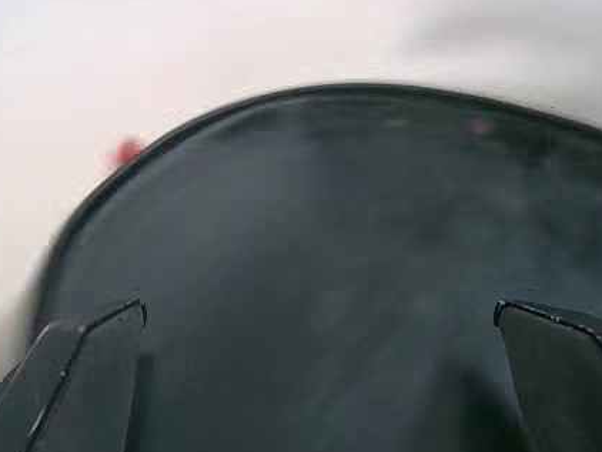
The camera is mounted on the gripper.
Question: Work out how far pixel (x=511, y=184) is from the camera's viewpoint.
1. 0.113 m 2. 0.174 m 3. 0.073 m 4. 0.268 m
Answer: 2.

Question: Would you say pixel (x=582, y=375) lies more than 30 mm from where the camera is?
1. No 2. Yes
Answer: 2.

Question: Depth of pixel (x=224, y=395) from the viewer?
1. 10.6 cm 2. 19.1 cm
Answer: 1.

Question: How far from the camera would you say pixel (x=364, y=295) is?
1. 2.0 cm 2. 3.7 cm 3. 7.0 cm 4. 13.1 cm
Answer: 4.

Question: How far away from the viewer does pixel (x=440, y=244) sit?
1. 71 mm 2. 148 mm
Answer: 2.

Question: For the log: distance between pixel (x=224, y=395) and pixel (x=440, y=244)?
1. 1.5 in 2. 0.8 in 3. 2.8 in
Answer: 3.

